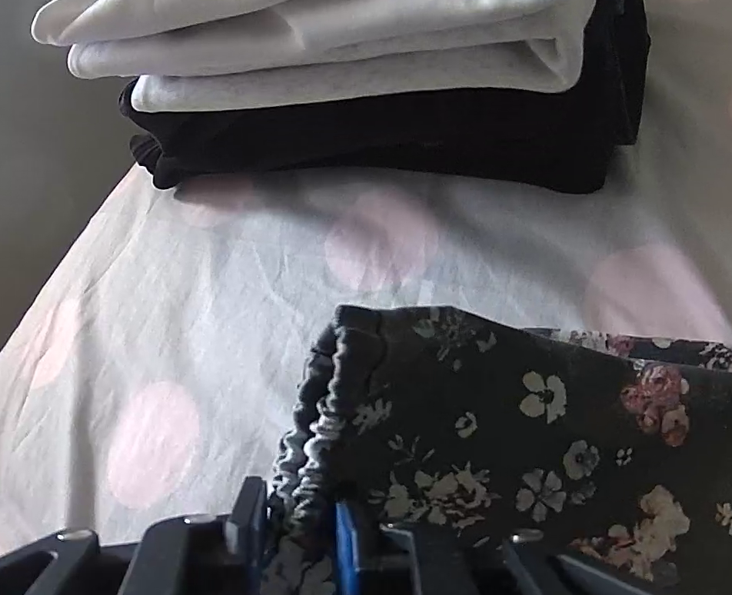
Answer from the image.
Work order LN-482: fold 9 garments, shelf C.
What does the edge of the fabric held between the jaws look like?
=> It is gathered and ruffled, like an elasticated edge.
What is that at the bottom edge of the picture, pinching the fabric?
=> It is a dark gripper with two jaws.
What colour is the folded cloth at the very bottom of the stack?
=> The cloth at the bottom of the stack is black.
Could you check which is nearer to the camera, pixel <2, 14> or pixel <242, 75>?
=> pixel <242, 75>
How far are the dark floral fabric garment @ <655, 447> and pixel <465, 184> from each other?
=> 0.203 m
Which is closest to the camera between the spot @ <387, 137> and the dark floral fabric garment @ <655, 447>?
=> the dark floral fabric garment
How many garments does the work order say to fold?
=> The work order says to fold 9 garments.
How far does pixel <471, 150> sit from the spot @ <387, 137>?
=> 0.046 m
